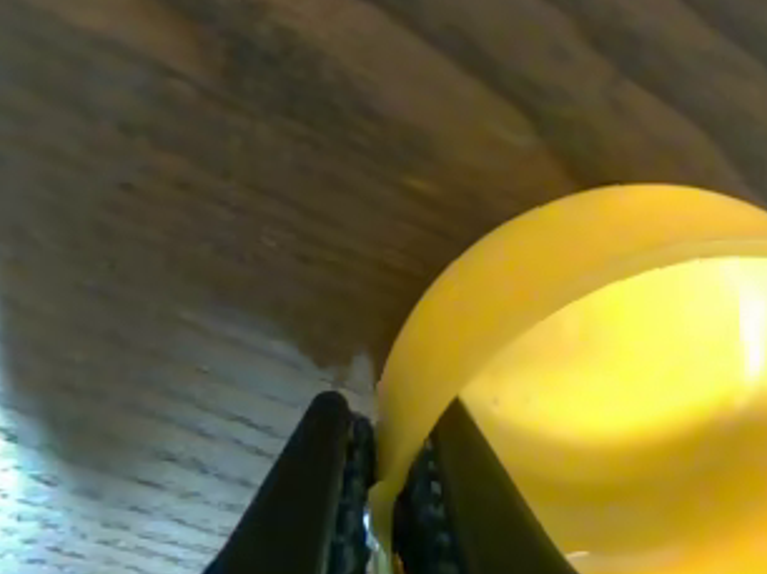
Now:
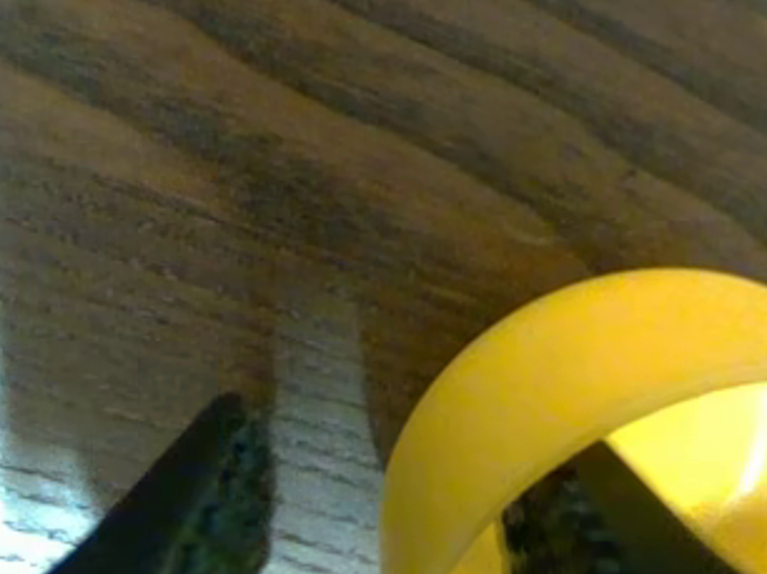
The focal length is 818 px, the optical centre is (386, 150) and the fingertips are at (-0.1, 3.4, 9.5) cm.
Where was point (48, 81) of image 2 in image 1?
out of view
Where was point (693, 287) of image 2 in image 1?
[668, 199]
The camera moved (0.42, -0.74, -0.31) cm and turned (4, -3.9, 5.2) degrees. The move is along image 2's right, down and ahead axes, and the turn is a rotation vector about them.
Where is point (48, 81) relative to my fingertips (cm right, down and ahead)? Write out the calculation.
In image 1: out of view, so can't triangulate
Depth by eye ≈ 8.9 cm
Right of the camera = (x − centre x) × depth / focal length = (48 − 386) × 8.9 / 818 = -3.7 cm
Down from the camera = (y − centre y) × depth / focal length = (81 − 150) × 8.9 / 818 = -0.8 cm
Offset = (right, down, depth) − fingertips = (-3.7, -0.8, 8.9) − (-0.1, 3.4, 9.5) = (-3.6, -4.2, -0.6) cm
Is that point where the fingertips would close? no
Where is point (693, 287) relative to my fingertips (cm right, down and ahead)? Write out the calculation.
In image 1: (668, 199)
Lens distortion: small
With the camera's turn undone = (668, 199) rotated by (-4, 3.9, -5.2) degrees = (740, 229)
Disparity in y = 229 − 287 = -58 px
Pixels from centre = 229 − 150 = 79 px
Depth = (focal length × move down − pixels from centre × move ahead) / disparity = (818 × (-0.74) − 79 × (-0.31)) / (-58) = (-605.32 − (-24.49)) / (-58) = -580.83 / (-58) = 10.0 cm
Right of the camera = (x − centre x) × depth / focal length = (693 − 386) × 10.0 / 818 = 3.8 cm
Down from the camera = (y − centre y) × depth / focal length = (287 − 150) × 10.0 / 818 = 1.7 cm
Offset = (right, down, depth) − fingertips = (3.8, 1.7, 10.0) − (-0.1, 3.4, 9.5) = (3.9, -1.7, 0.5) cm
Is that point where the fingertips would close? maybe
